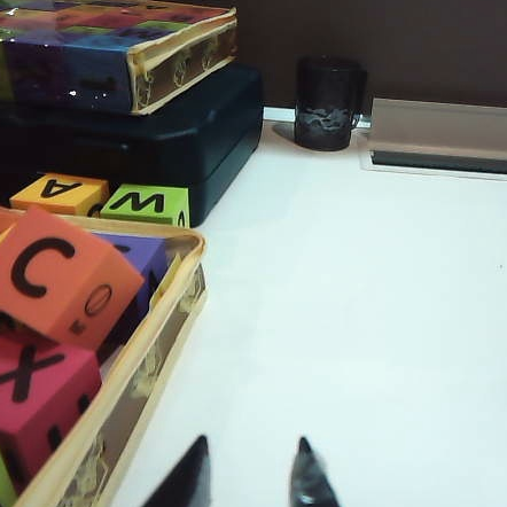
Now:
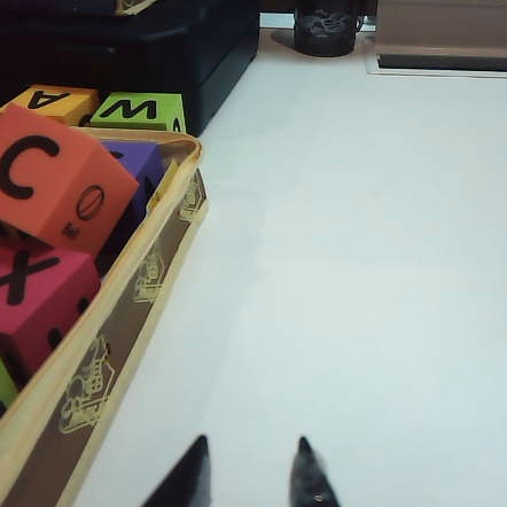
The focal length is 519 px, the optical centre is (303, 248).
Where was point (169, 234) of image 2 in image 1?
[168, 328]
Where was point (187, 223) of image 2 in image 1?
[186, 314]
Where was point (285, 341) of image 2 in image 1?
[276, 441]
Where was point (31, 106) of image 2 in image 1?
[44, 194]
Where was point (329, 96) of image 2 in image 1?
[325, 190]
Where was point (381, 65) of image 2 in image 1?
[374, 162]
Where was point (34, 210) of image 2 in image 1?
[46, 309]
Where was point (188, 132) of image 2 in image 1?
[192, 224]
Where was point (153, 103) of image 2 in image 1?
[160, 197]
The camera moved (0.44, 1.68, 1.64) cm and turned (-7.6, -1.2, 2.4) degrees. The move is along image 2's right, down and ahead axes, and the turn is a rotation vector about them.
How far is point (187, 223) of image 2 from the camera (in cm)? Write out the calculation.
In image 1: (186, 314)
Lens distortion: small
Without the rotation = (186, 314) rotated by (7.6, 1.2, -2.4) degrees = (200, 249)
Disparity in y = 249 - 223 = 26 px
Pixels from centre = 249 - 248 = 1 px
Depth = (focal length · move down - pixels from centre · move ahead) / disparity = (519 · 1.68 - 1 · 1.64) / 26 = (871.92 - 1.64) / 26 = 870.28 / 26 = 33.5 cm
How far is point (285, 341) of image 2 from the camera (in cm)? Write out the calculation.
In image 1: (276, 441)
Lens distortion: small
Without the rotation = (276, 441) rotated by (7.6, 1.2, -2.4) degrees = (294, 366)
Disparity in y = 366 - 341 = 25 px
Pixels from centre = 366 - 248 = 118 px
Depth = (focal length · move down - pixels from centre · move ahead) / disparity = (519 · 1.68 - 118 · 1.64) / 25 = (871.92 - 193.52) / 25 = 678.4 / 25 = 27.1 cm
